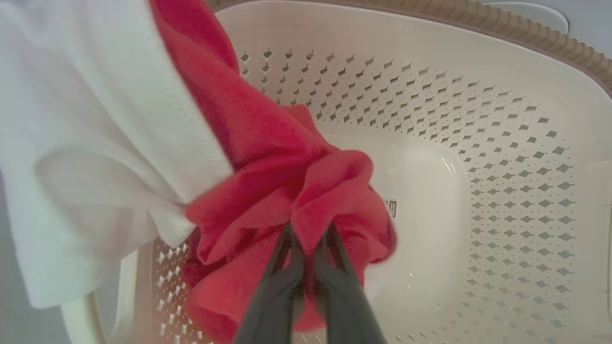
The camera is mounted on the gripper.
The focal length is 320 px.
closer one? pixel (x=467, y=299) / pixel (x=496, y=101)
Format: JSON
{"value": "pixel (x=496, y=101)"}

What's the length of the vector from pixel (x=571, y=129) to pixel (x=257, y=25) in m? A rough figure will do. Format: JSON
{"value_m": 0.18}

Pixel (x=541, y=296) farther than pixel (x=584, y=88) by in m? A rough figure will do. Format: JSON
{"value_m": 0.03}

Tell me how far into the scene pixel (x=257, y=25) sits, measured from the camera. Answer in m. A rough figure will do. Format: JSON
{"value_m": 0.15}

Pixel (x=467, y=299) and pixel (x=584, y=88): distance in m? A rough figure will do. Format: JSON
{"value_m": 0.16}

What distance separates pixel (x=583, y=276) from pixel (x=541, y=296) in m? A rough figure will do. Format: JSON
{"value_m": 0.03}

